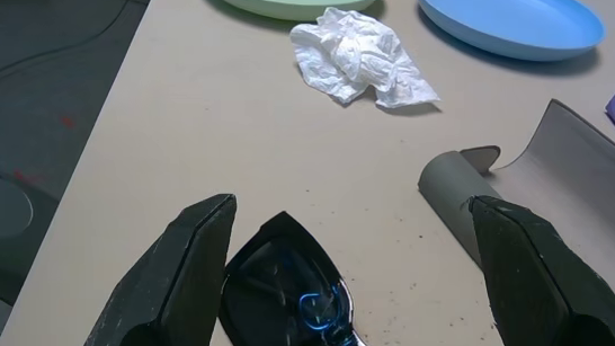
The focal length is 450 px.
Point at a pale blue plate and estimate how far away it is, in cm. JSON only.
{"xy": [509, 15], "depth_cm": 46.9}
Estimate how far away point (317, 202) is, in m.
0.242
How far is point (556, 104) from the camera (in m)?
0.258
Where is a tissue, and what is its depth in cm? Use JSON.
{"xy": [349, 53], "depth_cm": 31.8}
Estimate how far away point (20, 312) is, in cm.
17.3
